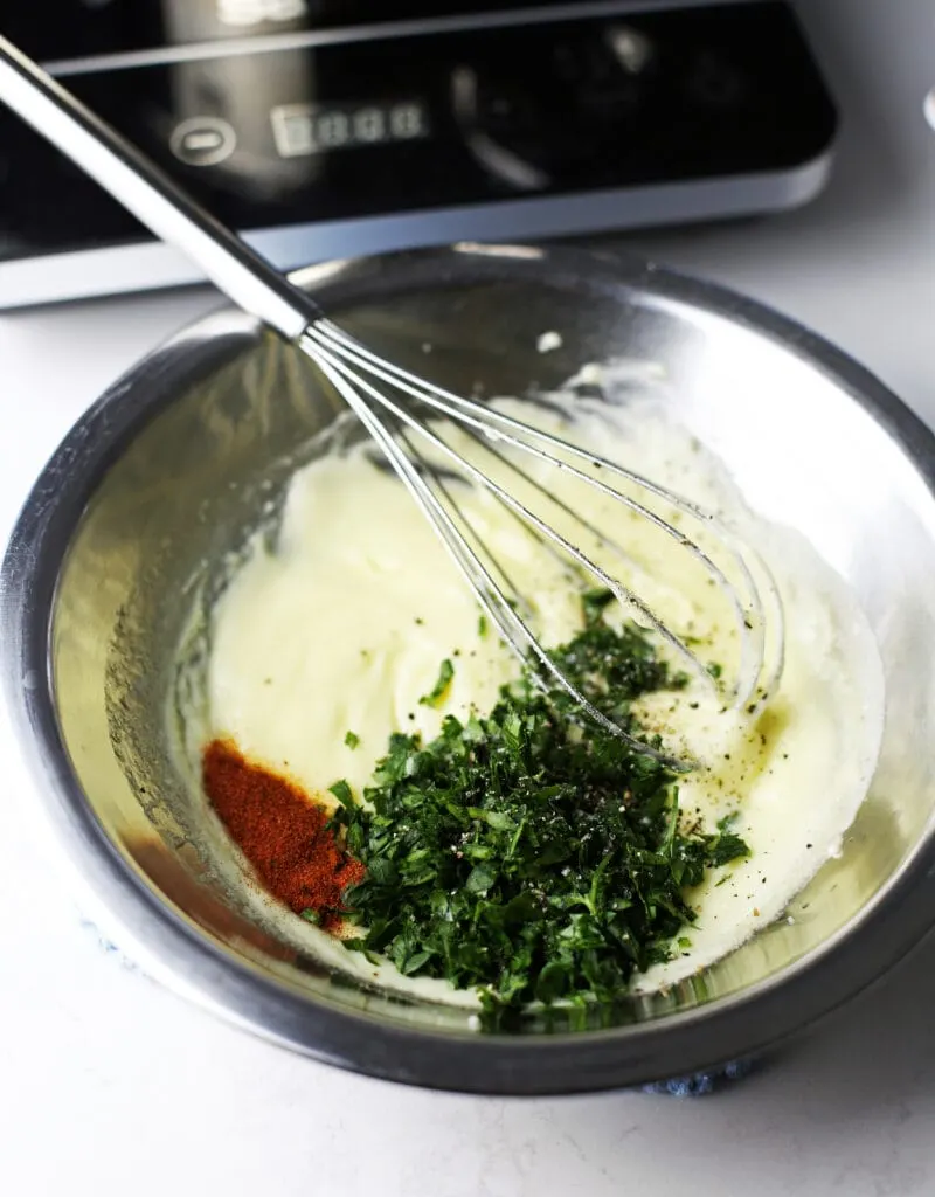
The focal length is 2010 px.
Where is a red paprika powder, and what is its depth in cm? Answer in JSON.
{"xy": [281, 834], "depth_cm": 46.1}
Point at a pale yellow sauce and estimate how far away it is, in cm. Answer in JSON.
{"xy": [423, 611], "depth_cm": 51.1}
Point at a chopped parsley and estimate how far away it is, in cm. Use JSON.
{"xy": [533, 839], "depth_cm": 44.6}
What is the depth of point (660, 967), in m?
0.439
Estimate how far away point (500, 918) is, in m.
0.436
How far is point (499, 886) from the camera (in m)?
0.446
